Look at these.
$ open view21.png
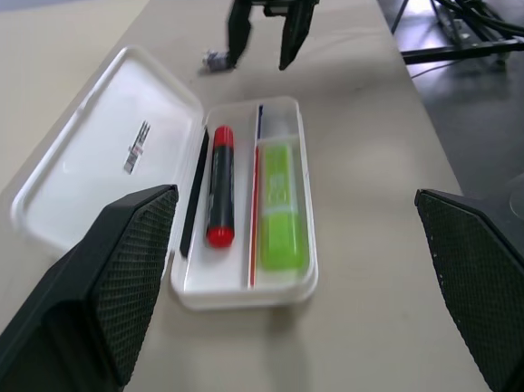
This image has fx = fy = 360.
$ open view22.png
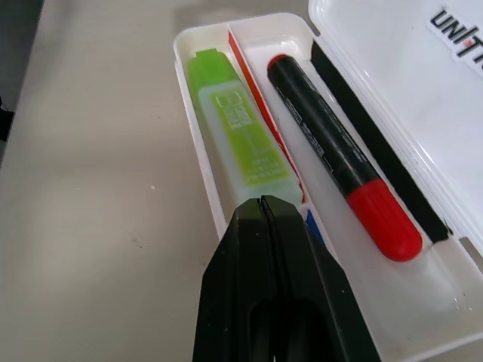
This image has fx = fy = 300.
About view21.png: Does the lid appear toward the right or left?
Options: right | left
left
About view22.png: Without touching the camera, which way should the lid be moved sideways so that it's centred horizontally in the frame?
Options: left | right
left
